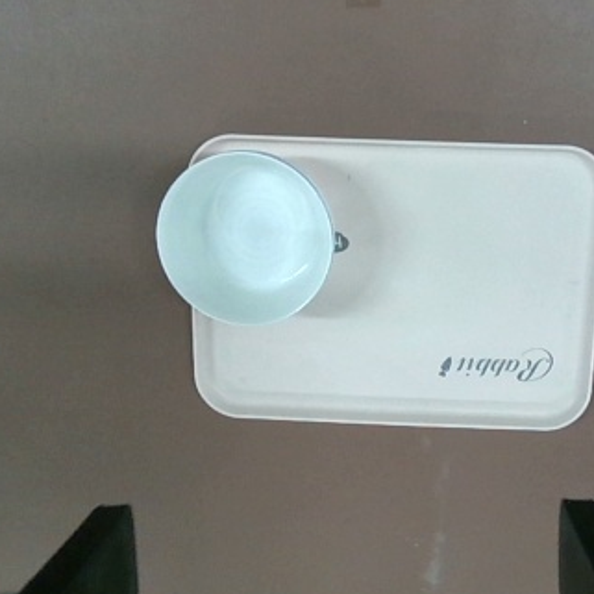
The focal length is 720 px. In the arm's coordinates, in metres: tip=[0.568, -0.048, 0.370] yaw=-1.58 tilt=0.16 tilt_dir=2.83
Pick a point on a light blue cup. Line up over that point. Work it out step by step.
Light blue cup: at (248, 241)
Where the gripper would land: (405, 209)
Error right in the image: about -0.114 m
Error up in the image: about -0.019 m
Image right, in the arm's axes = (cos(yaw), sin(yaw)) = (cos(-1.58), sin(-1.58)) = (-0.009, -1.000)
Image up, in the arm's axes = (-sin(yaw), cos(yaw)) = (1.000, -0.009)
Move = error right * image right + error up * image up = -0.114 * (-0.009, -1.000) + (-0.019) * (1.000, -0.009) = (-0.018, 0.114) m
Target = tip + move = (0.568, -0.048) + (-0.018, 0.114) = (0.550, 0.066) m
Length of the move = sqrt((-0.018)^2 + 0.114^2) = 0.115 m
Lined up before moving (within 0.02 m)? 0.115 >= 0.02, so no
